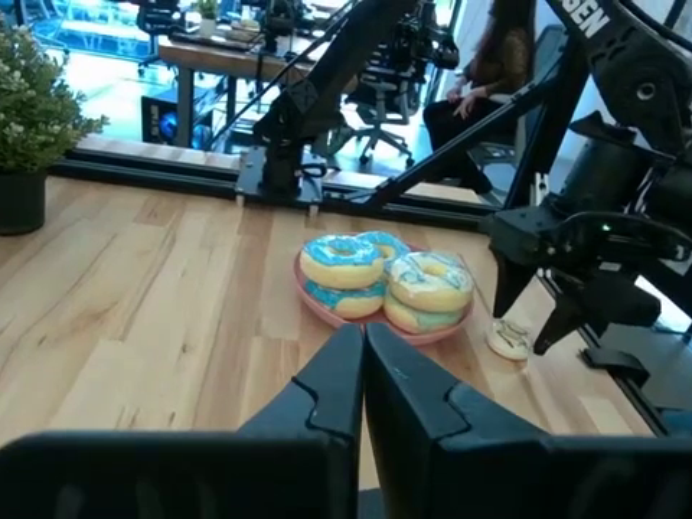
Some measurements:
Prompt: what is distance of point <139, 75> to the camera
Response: Approx. 137.5 in

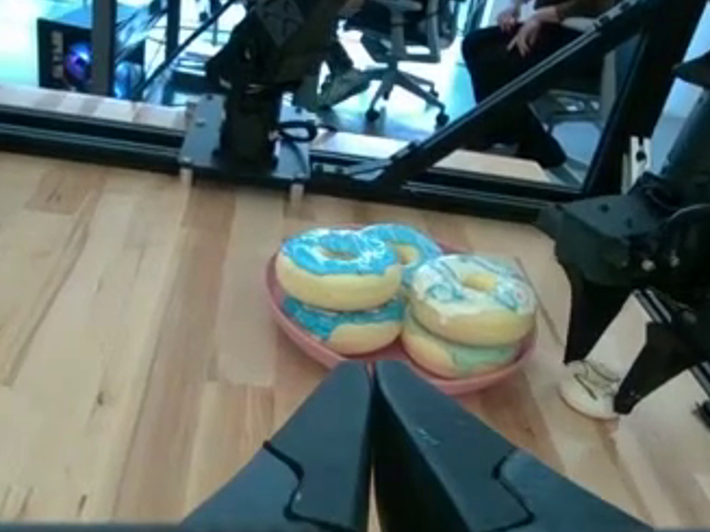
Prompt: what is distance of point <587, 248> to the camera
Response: Approx. 16.9 in

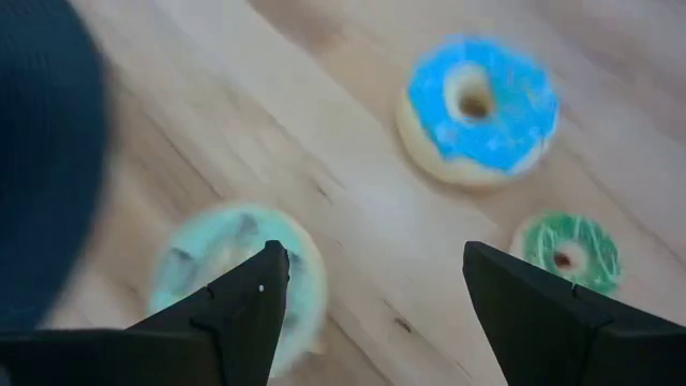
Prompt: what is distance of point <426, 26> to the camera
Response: Approx. 8.9 in

